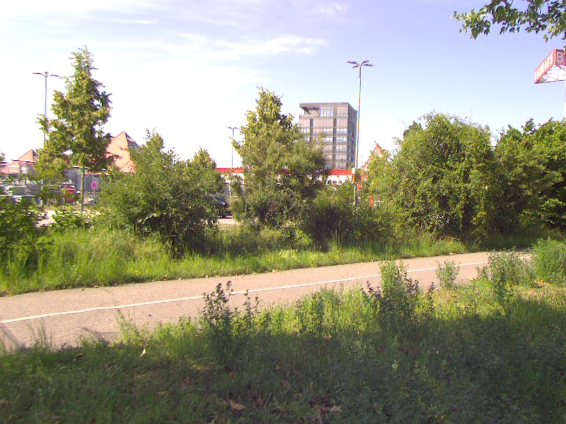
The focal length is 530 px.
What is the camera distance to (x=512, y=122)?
79.5 feet

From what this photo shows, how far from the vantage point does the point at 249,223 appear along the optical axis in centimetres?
1304

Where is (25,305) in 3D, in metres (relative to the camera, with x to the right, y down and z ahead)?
(-3.51, 1.23, 7.31)

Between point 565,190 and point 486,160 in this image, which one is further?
point 565,190

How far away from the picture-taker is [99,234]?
1081cm

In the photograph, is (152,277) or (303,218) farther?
(303,218)

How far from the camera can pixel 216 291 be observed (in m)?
8.53

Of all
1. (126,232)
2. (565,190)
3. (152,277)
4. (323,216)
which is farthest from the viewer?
(565,190)

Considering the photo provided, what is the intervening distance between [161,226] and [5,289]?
11.9 ft

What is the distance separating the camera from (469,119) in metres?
16.8

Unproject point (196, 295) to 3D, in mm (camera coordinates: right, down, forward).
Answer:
(-1320, 1230, 8207)

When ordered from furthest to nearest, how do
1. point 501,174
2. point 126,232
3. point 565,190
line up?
point 565,190 > point 501,174 > point 126,232

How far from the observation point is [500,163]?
66.7ft

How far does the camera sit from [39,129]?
57.1ft

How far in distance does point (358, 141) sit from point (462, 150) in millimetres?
26491

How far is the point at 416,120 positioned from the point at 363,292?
10.2 metres

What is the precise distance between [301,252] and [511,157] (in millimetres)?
11593

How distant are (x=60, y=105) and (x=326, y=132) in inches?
343

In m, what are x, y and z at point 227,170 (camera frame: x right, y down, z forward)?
(-1.27, -0.93, 12.25)

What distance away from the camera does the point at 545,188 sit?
2377 centimetres

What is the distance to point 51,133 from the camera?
56.3ft

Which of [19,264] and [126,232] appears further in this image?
[126,232]

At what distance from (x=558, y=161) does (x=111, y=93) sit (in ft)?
58.9
